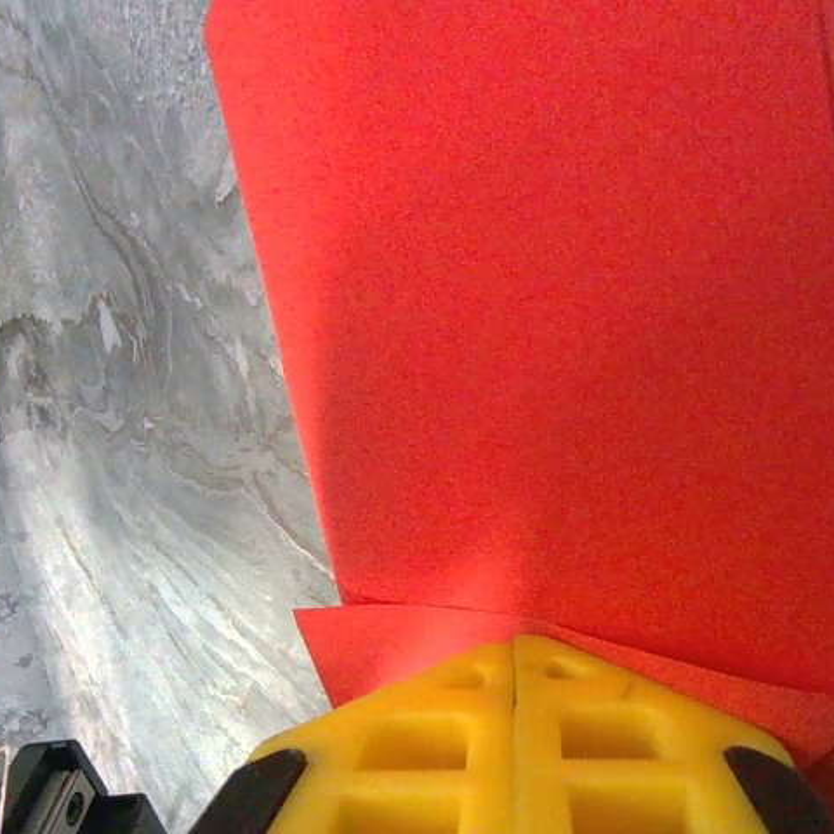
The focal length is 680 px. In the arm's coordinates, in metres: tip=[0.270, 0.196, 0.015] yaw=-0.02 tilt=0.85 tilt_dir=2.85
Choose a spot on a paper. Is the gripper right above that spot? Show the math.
Paper: pixel (575, 313)
Where the gripper would land: (526, 668)
Offset right in the image ≈ 0.011 m
Offset up in the image ≈ 0.050 m
Image right, in the arm's axes = (cos(yaw), sin(yaw)) = (cos(-0.02), sin(-0.02)) = (1.000, -0.020)
Image up, in the arm's axes = (-sin(yaw), cos(yaw)) = (0.020, 1.000)
Move = offset right × image right + offset up × image up = 0.011 × (1.000, -0.020) + 0.050 × (0.020, 1.000) = (0.012, 0.050) m
Target = tip + move = (0.270, 0.196) + (0.012, 0.050) = (0.282, 0.246) m
Length of the move = √(0.012² + 0.050²) = 0.051 m
Lined up (within 0.02 m)? 0.051 ≥ 0.02, so no
